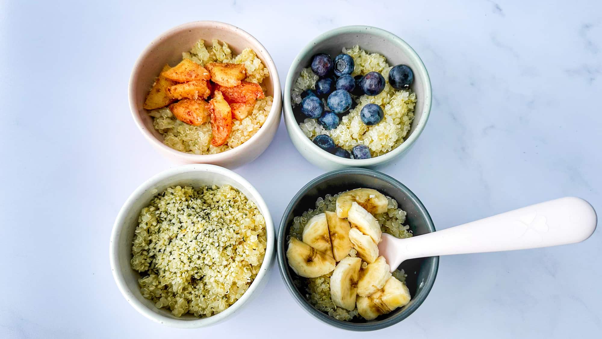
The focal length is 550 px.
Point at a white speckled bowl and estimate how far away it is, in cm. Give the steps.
Position in the image: (131, 223)
Endpoints: (128, 301), (235, 174)
Span in pixels = √((235 - 128)² + (301 - 174)²) = 166 px
Actual span ≈ 10.3 cm
Depth = focal length · actual span / span in pixels = 550 · 10.3 / 166 = 34.1 cm
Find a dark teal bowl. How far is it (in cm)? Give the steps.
Position in the image: (413, 219)
Endpoints: (316, 178), (414, 309)
Span in pixels = √((414 - 316)² + (309 - 178)²) = 164 px
Actual span ≈ 10.3 cm
Depth = focal length · actual span / span in pixels = 550 · 10.3 / 164 = 34.5 cm
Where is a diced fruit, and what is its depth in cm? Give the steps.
Position in the image: (219, 119)
Endpoints: (218, 90), (221, 145)
Span in pixels = √((221 - 218)² + (145 - 90)²) = 55 px
Actual span ≈ 3.6 cm
Depth = focal length · actual span / span in pixels = 550 · 3.6 / 55 = 36.0 cm
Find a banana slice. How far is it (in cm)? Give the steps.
Position in the image: (383, 299)
Endpoints: (358, 312), (407, 287)
Span in pixels = √((407 - 358)² + (312 - 287)²) = 55 px
Actual span ≈ 3.2 cm
Depth = focal length · actual span / span in pixels = 550 · 3.2 / 55 = 32.0 cm
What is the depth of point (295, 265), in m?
0.328
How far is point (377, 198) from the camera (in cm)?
34.2
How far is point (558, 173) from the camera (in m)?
0.407
